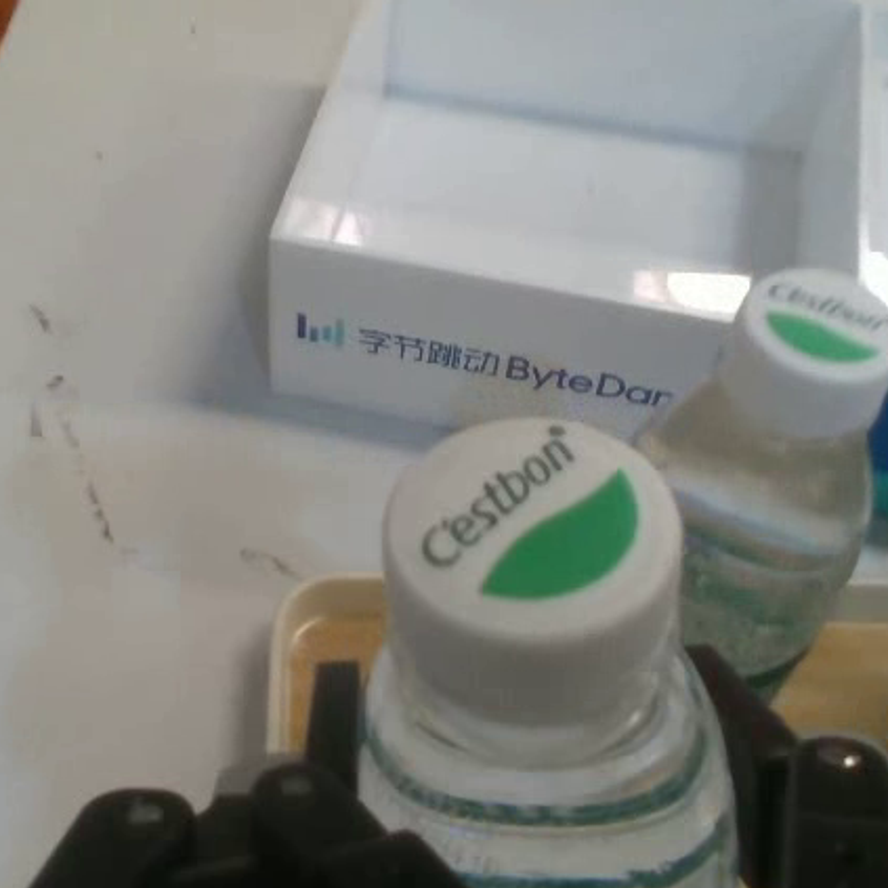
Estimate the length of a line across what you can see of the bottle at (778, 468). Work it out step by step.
Real size: about 4.8 cm
Opposite edges: (682, 403), (866, 528)
Size in pixels = sqrt((866 - 682)^2 + (528 - 403)^2) = 222 px
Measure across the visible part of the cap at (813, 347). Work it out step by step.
Real size: about 3.5 cm
Opposite edges: (780, 433), (843, 275)
Size in pixels = sqrt((843 - 780)^2 + (433 - 275)^2) = 170 px
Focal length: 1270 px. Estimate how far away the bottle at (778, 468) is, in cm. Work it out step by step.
Distance = focal length * real size / size in pixels = 1270 * 4.8 / 222 = 27.5 cm
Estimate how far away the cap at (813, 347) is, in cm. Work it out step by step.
Distance = focal length * real size / size in pixels = 1270 * 3.5 / 170 = 26.1 cm
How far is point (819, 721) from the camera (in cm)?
40.7
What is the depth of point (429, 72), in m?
0.577
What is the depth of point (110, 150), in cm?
56.8
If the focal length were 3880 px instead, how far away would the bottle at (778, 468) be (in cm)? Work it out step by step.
Distance = focal length * real size / size in pixels = 3880 * 4.8 / 222 = 83.9 cm
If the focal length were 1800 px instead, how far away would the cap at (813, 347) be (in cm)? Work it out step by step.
Distance = focal length * real size / size in pixels = 1800 * 3.5 / 170 = 37.1 cm
